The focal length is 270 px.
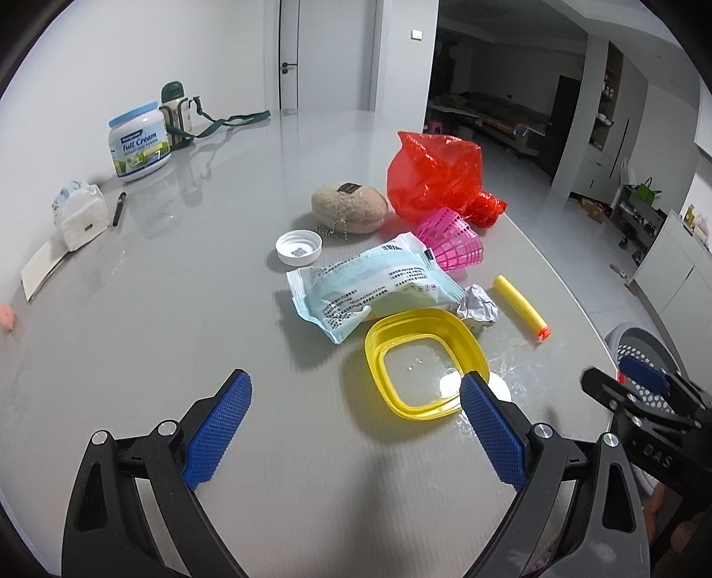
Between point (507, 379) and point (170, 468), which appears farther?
point (507, 379)

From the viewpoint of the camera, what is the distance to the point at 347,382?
16.1 cm

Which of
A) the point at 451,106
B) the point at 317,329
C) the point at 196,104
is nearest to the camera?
the point at 317,329

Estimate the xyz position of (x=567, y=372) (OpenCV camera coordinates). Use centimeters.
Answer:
(17.1, 6.0, 16.7)

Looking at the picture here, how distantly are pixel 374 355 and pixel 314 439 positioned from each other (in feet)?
0.209

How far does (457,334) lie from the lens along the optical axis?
0.172 metres

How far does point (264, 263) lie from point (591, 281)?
2145 mm

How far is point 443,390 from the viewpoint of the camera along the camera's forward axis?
158 mm

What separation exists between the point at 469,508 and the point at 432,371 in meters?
0.093

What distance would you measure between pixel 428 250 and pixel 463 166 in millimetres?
99

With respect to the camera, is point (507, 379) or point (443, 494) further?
point (507, 379)

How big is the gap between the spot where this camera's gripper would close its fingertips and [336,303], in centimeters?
5.1

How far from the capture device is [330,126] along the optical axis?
0.605m

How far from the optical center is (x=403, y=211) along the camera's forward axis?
0.264 meters

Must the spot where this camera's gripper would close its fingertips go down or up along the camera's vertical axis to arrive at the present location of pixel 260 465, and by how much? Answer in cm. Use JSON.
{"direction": "down", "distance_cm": 5.7}

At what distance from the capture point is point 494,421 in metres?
0.076

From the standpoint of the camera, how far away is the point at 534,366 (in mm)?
171

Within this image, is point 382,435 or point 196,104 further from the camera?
point 196,104

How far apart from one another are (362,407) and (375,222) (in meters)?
0.166

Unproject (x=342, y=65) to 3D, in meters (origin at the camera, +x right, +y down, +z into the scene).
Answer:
(-0.115, -1.927, 1.651)

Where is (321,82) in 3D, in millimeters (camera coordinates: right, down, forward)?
(-291, -1826, 1769)

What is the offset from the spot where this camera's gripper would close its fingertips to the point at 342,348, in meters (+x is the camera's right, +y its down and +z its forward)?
(-0.009, -0.001, 0.047)

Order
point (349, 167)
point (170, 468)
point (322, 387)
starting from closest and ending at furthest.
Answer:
point (170, 468) → point (322, 387) → point (349, 167)

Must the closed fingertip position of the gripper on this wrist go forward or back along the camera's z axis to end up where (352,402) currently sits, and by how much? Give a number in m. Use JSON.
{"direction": "forward", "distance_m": 0.022}

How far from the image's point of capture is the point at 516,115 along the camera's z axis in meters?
3.471

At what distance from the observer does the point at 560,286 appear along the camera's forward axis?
23.7 centimetres

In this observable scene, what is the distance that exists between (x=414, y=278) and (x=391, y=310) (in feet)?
0.082
